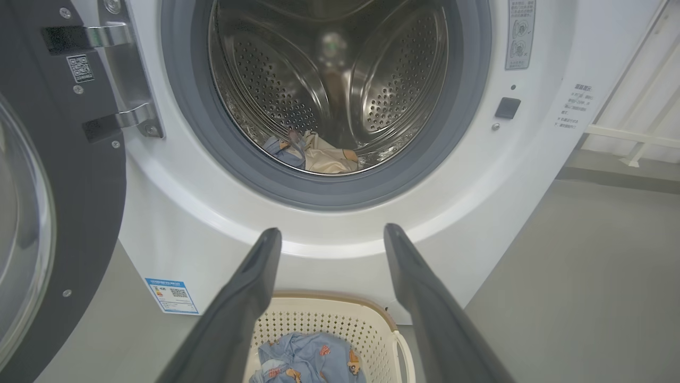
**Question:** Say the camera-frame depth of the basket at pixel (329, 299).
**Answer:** 43.5 centimetres.

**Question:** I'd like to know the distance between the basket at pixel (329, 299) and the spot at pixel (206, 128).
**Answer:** 32.3 centimetres.

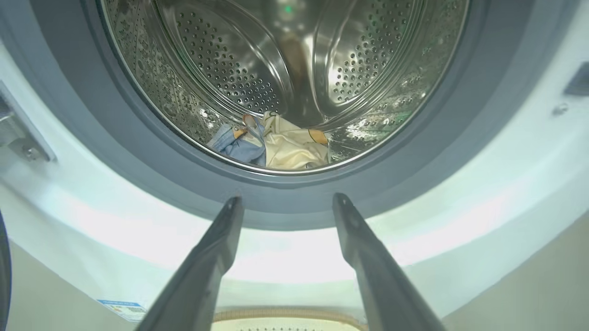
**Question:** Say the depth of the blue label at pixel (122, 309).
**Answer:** 34.8 centimetres.

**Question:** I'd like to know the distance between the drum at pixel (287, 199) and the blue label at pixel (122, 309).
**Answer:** 35.2 centimetres.

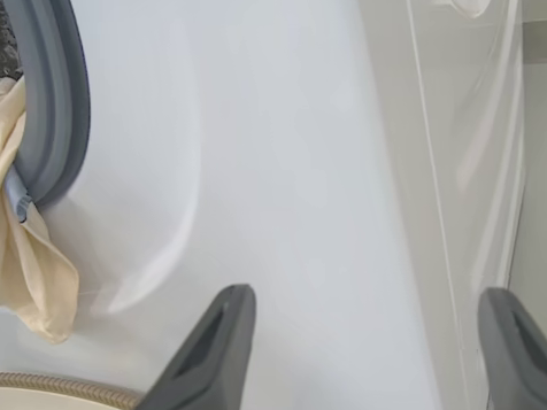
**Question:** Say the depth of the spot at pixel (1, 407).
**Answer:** 51.6 centimetres.

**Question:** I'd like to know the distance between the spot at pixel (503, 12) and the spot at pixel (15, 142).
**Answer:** 34.0 centimetres.

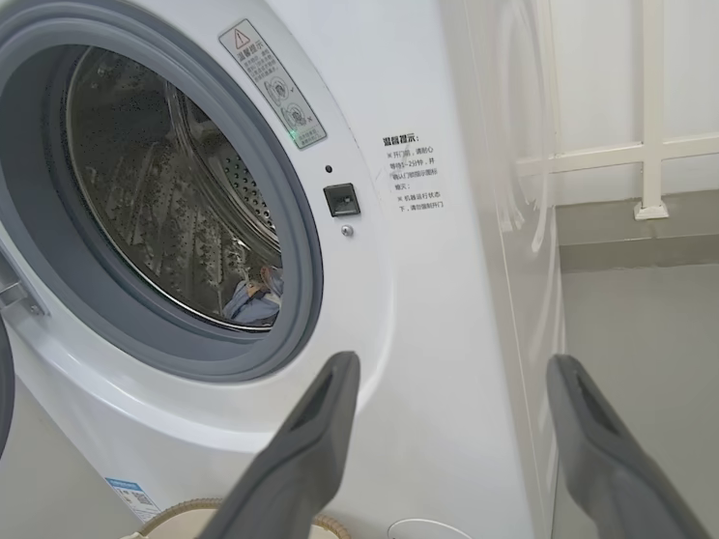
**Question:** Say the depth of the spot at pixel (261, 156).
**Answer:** 33.5 centimetres.

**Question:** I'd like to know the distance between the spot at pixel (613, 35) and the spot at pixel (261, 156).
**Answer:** 83.3 centimetres.

